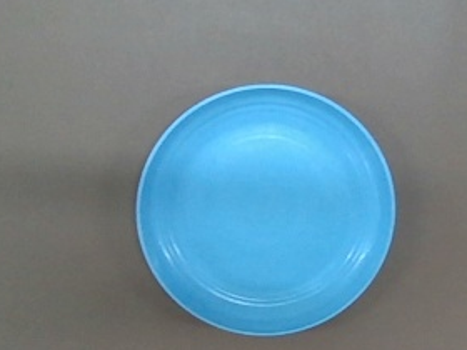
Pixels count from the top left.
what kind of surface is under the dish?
it's a plain, flat grey-brown surface.
Determine the physical width of the blue plate at (264, 209). Round it.
I'd estimate 20 centimeters.
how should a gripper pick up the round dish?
pinch it gently by the rim
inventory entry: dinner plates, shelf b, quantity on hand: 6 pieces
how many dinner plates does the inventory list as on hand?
the inventory lists 6 pieces on hand.
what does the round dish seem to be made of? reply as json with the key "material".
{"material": "plastic"}
